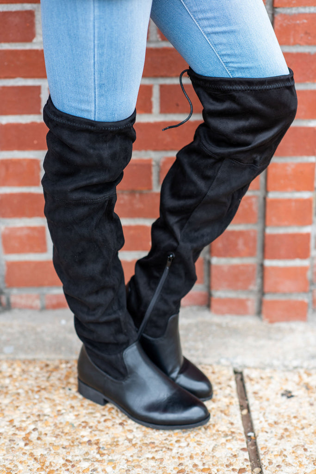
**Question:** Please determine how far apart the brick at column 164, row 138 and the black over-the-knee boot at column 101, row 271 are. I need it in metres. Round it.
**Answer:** 0.40

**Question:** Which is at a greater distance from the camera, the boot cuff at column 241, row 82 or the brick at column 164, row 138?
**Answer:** brick

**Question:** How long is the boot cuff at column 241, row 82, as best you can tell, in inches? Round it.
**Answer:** 6

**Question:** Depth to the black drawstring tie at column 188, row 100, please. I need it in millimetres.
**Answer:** 1240

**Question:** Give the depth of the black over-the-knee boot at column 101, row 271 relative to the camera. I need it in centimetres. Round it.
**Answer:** 115

